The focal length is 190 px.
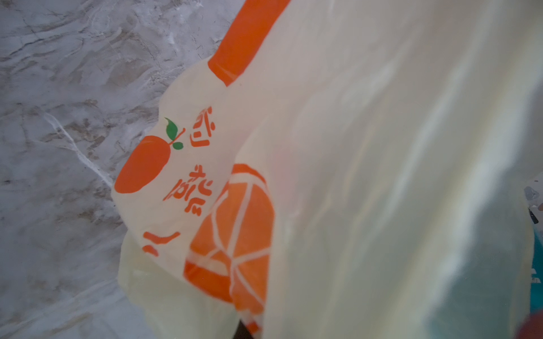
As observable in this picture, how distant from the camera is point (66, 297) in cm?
16.6

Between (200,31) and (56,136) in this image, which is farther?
(200,31)

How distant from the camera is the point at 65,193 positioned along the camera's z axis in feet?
0.62

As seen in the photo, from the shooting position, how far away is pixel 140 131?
232 millimetres

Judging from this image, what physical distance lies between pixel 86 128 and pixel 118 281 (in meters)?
0.16

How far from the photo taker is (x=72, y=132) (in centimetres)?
20.7

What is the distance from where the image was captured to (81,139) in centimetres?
20.8

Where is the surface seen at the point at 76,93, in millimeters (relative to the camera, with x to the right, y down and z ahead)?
(-223, -92, 221)

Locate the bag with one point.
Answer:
[352,146]

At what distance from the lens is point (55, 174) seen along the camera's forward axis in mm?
191

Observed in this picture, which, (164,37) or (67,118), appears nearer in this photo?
(67,118)

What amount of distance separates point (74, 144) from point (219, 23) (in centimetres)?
28.4

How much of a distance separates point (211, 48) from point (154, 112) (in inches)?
5.72

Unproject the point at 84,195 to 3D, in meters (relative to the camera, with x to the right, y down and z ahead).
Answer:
(-0.187, 0.018, 0.193)

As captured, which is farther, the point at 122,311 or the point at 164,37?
the point at 164,37

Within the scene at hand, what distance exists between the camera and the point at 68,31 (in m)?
0.24

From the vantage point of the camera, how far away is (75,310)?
0.542 ft

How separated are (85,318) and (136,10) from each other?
1.217 ft
